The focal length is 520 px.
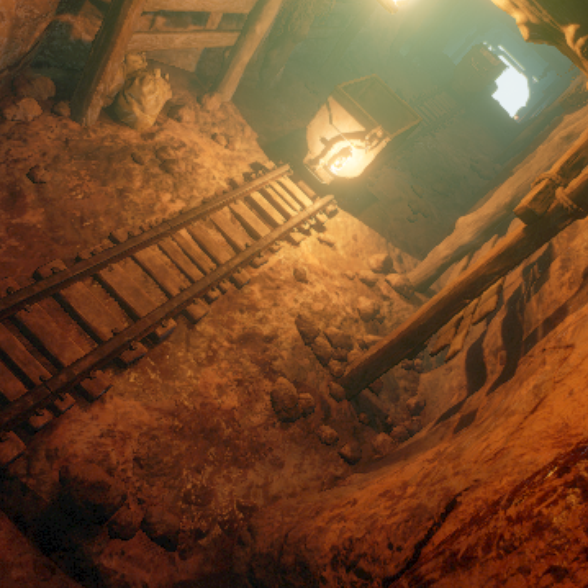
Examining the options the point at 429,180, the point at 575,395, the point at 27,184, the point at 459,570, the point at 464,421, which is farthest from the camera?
the point at 429,180

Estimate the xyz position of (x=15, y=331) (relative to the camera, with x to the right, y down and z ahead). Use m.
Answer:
(-2.09, 0.26, 4.17)

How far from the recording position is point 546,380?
328cm

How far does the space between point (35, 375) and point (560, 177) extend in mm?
4111

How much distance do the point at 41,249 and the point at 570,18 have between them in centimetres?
445

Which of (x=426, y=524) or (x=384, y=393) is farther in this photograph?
(x=384, y=393)

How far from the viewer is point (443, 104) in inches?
537

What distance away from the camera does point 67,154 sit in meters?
5.49

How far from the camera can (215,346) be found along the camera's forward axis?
16.9ft

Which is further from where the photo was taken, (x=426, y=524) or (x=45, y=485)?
(x=45, y=485)

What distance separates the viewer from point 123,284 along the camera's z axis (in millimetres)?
4815

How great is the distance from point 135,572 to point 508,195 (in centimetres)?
548

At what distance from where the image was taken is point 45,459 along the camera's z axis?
3833 millimetres

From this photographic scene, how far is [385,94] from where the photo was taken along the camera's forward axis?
25.2ft

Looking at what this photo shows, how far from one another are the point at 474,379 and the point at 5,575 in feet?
14.1

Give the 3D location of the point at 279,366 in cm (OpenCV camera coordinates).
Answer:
(-13, 69, 532)

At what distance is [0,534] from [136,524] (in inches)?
31.2

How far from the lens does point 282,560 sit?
3578 mm

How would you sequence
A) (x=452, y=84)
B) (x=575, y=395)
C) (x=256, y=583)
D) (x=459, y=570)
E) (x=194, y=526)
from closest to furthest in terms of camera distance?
(x=459, y=570), (x=575, y=395), (x=256, y=583), (x=194, y=526), (x=452, y=84)

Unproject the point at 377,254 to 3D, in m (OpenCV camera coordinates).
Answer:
(1.23, -0.60, 7.50)

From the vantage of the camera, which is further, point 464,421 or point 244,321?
point 244,321

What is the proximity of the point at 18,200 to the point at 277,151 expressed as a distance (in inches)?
158

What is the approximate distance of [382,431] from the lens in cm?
567
